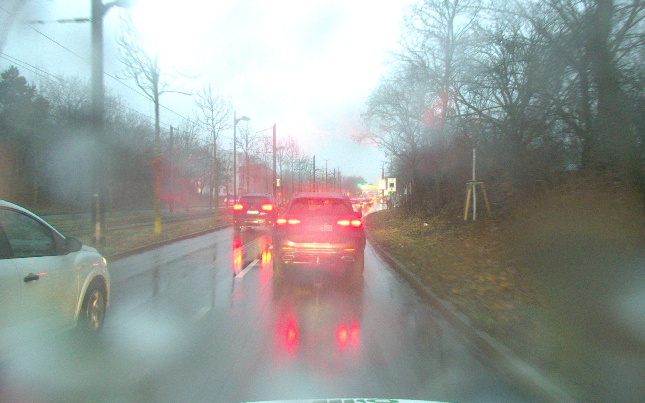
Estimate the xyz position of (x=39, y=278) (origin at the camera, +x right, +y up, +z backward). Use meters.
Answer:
(-2.46, -0.65, -4.64)

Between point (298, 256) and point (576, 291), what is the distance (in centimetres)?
481

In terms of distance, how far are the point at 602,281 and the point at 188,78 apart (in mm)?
16889

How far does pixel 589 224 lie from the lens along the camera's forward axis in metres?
9.10

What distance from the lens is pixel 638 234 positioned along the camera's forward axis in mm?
7699

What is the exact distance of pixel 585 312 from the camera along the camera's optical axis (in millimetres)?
5895

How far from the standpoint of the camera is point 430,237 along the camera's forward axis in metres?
16.7

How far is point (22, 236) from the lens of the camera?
4541mm

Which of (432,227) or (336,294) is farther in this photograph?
(432,227)

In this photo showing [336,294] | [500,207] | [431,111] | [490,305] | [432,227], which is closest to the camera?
[490,305]

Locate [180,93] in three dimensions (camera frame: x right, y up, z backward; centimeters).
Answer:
(-538, 366, -1986)

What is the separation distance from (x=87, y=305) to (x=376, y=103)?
24521 millimetres

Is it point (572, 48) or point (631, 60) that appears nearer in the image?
point (572, 48)

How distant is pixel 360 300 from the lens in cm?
982

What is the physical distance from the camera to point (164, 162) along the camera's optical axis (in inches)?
771

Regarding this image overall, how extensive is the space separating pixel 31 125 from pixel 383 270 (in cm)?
2658

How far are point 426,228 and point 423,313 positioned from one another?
13.0 metres

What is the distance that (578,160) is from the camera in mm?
9375

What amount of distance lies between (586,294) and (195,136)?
57286 millimetres

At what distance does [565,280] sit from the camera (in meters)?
7.37

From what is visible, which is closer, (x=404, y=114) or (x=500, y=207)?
(x=500, y=207)

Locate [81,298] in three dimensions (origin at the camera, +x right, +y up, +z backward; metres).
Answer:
(-2.45, -0.95, -5.39)

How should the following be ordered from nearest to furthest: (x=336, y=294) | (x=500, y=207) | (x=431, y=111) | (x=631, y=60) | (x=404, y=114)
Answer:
(x=336, y=294) < (x=631, y=60) < (x=500, y=207) < (x=431, y=111) < (x=404, y=114)
